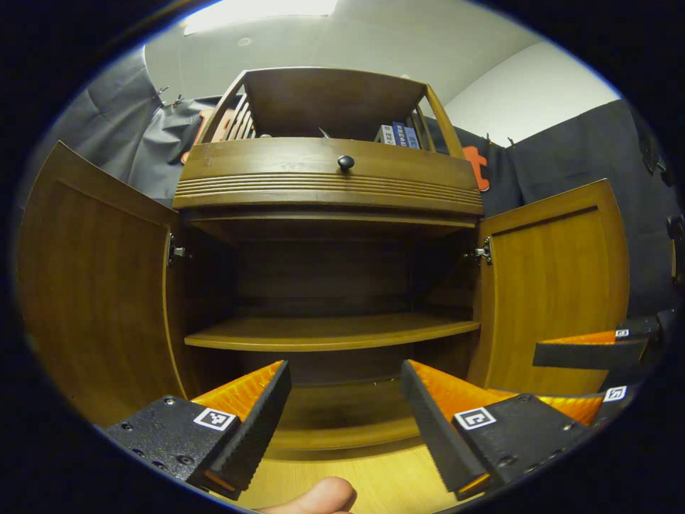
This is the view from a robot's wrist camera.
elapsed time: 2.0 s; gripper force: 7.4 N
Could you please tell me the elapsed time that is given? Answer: The elapsed time is 2.0 s.
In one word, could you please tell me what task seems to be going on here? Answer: Opening
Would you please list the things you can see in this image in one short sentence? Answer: I can see a wooden cabinet with open doors, a drawer with a knob, gripper fingers, printed markers, dark curtains, a ceiling light and part of a person's finger or thumb.
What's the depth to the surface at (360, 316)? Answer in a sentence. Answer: The camera is 53.8 cm from the surface at (360, 316).
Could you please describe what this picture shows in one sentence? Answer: A wide-angle view from a gripper shows a brown wooden cabinet with both doors open and bare shelves inside, with orange and black gripper fingers in the foreground.
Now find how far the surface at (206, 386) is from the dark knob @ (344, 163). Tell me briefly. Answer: About 48.3 cm apart.
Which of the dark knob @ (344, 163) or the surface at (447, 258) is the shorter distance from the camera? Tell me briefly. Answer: the dark knob @ (344, 163)
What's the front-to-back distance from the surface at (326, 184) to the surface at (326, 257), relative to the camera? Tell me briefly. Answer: Roughly 30.3 cm farther from the camera.
